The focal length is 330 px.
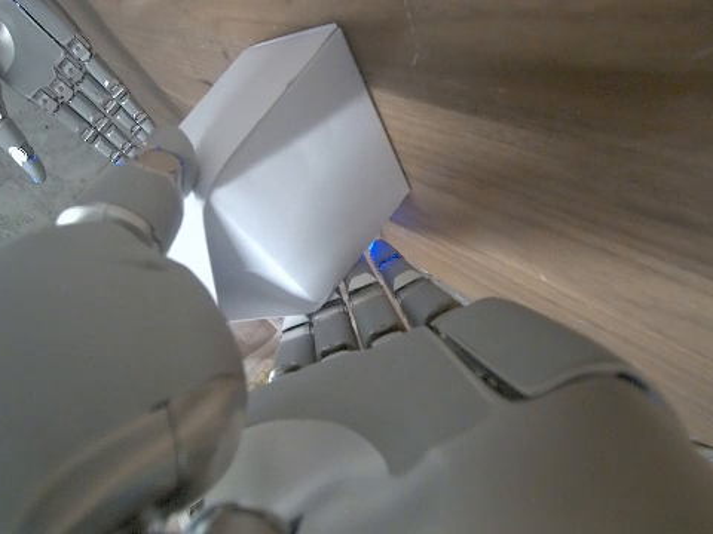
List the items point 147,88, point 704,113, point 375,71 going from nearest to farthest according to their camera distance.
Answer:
point 704,113 < point 375,71 < point 147,88

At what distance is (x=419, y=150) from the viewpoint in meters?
0.15

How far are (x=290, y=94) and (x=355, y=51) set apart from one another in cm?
3.3

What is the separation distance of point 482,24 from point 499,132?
31 mm

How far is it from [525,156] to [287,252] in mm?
85

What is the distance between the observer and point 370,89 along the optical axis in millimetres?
137

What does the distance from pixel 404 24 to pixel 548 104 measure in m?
0.05

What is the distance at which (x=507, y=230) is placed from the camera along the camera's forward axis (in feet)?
0.49

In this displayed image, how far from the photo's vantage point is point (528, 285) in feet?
0.56

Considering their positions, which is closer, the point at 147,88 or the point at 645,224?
the point at 645,224

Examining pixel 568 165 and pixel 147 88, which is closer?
pixel 568 165

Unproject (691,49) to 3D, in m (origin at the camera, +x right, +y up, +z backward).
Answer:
(0.063, 0.038, -0.071)

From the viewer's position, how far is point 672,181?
0.09 metres

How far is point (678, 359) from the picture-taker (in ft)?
0.46

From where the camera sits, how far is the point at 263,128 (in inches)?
4.29

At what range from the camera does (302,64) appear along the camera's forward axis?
115 millimetres

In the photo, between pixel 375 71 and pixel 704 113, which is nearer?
pixel 704 113

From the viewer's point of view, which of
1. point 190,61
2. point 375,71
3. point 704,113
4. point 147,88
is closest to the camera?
point 704,113

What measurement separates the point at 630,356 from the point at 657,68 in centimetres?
12.7

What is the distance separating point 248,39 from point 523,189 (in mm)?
149

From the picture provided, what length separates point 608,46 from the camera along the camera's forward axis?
7.8 centimetres

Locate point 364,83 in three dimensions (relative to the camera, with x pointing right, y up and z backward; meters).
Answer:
(0.003, 0.067, -0.136)

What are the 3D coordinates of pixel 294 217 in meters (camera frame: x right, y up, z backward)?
(-0.023, 0.017, -0.121)
